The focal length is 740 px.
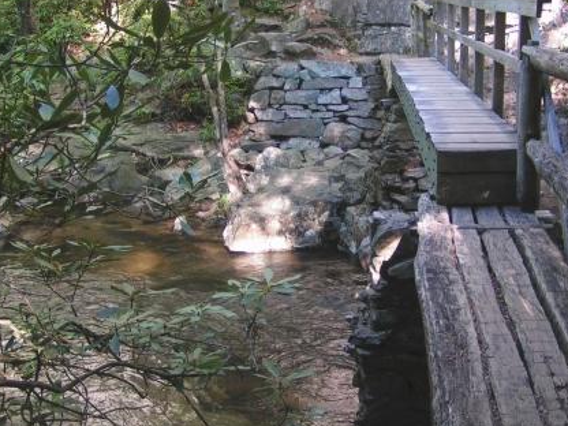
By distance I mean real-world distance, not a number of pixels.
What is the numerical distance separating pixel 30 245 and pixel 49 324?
240 millimetres

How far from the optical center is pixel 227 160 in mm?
10620

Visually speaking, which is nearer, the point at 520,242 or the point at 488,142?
the point at 520,242

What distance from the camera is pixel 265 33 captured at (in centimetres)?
1328

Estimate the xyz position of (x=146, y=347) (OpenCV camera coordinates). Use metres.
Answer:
(-0.39, 0.39, 2.15)

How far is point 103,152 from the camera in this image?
1896 millimetres

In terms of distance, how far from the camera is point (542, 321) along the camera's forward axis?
268 cm

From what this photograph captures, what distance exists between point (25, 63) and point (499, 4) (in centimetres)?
391

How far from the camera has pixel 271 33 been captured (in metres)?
13.2

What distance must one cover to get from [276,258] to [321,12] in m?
7.17

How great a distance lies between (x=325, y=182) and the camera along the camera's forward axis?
9.60 m

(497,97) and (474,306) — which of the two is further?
(497,97)

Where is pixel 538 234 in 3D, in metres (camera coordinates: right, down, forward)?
(1.20, 0.10, 3.49)

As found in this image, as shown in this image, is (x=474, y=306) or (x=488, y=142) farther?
(x=488, y=142)

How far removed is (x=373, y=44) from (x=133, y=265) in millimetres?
7362

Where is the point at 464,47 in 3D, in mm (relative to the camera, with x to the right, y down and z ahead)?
(1778, -1630, 7230)

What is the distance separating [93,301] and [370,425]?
11.6 feet

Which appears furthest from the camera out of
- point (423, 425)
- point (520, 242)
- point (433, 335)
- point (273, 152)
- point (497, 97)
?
point (273, 152)

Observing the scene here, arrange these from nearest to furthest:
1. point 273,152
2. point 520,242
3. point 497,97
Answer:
point 520,242 → point 497,97 → point 273,152

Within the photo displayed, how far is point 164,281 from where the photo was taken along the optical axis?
7.49 metres

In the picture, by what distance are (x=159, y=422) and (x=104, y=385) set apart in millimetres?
580

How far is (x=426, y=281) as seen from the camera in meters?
3.03

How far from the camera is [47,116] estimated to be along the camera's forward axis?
1664 millimetres
